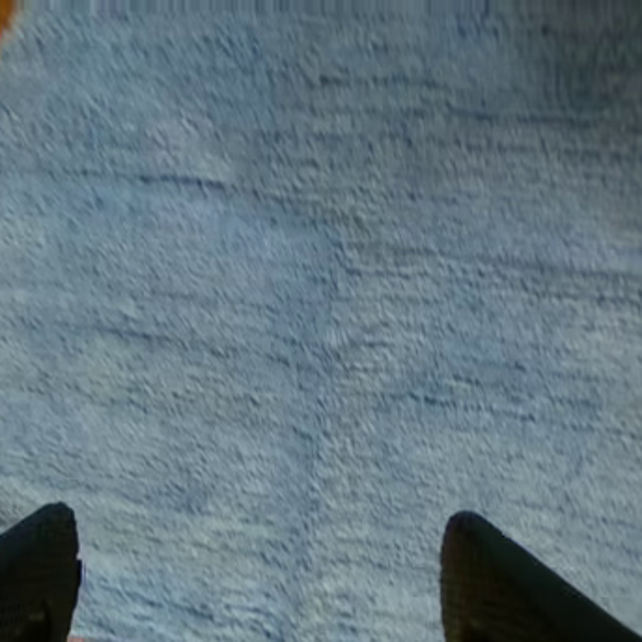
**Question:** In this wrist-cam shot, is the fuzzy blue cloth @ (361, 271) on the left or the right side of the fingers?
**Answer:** right

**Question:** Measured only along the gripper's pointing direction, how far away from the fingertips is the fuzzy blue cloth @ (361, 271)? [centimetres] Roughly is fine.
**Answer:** 10

